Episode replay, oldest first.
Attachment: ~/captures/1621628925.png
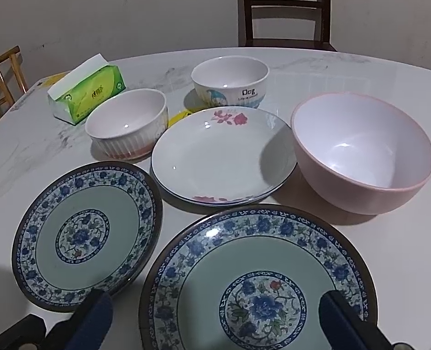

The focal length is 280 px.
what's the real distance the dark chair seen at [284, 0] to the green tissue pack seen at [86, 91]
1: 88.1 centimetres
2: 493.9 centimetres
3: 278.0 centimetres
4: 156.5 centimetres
1
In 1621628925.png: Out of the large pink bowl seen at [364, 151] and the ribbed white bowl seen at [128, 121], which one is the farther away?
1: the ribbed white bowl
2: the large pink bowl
1
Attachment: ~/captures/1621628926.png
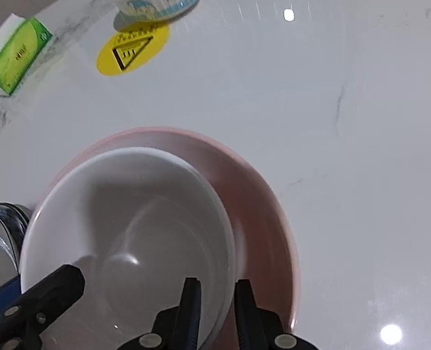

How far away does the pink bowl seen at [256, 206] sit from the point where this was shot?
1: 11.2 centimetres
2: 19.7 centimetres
1
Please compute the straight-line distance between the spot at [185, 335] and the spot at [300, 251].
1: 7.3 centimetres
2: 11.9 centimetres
2
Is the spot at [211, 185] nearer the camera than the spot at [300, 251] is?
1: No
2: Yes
2
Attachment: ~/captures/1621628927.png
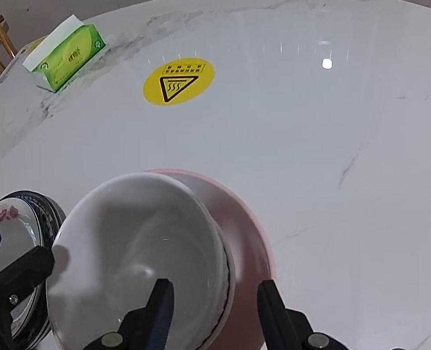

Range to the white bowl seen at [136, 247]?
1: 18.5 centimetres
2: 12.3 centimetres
1
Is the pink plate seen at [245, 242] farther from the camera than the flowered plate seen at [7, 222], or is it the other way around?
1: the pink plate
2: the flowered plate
2
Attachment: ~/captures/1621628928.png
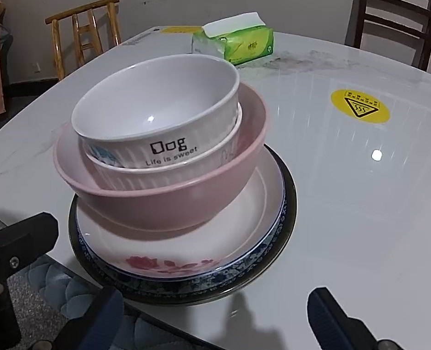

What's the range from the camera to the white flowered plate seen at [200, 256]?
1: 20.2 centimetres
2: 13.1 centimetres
1
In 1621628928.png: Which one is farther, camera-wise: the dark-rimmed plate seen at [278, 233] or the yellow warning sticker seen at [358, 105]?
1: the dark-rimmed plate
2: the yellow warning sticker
2
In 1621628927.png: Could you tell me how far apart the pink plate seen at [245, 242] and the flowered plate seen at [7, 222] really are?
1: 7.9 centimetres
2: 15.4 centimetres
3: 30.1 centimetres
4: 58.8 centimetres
3
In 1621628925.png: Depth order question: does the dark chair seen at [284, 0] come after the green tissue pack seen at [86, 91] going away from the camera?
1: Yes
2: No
1
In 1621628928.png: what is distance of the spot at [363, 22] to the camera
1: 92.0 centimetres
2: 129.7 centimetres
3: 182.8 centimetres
1
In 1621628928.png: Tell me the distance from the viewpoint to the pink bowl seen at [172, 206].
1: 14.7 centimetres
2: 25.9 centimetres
1
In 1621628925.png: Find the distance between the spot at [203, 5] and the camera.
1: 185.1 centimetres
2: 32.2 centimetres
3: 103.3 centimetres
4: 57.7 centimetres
3
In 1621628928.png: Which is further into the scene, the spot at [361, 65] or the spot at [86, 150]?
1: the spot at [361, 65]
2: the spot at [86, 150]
1
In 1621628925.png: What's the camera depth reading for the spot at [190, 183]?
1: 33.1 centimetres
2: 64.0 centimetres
1
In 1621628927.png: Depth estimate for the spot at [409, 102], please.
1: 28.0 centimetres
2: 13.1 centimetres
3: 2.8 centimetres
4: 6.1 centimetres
1
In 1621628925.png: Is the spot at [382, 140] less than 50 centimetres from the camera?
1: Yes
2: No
1
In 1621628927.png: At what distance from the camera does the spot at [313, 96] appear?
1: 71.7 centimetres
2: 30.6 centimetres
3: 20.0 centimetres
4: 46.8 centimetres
2
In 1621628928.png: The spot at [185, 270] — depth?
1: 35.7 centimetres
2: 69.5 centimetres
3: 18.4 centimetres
3
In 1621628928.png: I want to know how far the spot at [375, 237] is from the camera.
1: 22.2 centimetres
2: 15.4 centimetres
1
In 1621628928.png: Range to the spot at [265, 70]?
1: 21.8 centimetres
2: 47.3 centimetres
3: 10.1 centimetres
2
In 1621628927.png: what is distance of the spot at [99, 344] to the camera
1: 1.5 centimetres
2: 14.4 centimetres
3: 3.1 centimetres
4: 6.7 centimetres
4
